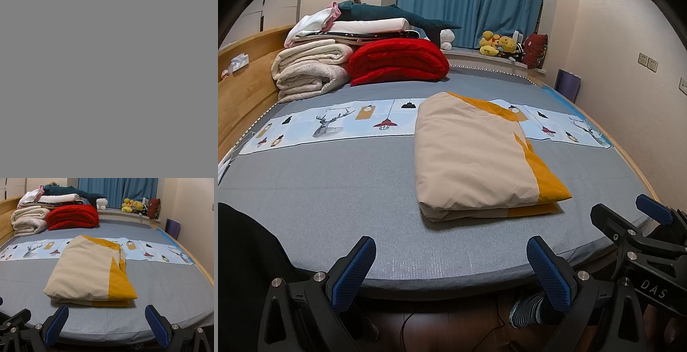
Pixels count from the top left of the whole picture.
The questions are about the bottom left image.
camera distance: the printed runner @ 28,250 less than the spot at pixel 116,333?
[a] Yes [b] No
b
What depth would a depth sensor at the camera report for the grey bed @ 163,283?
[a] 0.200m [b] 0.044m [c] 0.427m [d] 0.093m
c
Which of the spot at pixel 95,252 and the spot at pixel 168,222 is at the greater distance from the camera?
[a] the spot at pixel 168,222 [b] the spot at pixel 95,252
a
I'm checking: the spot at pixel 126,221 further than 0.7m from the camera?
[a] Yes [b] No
a
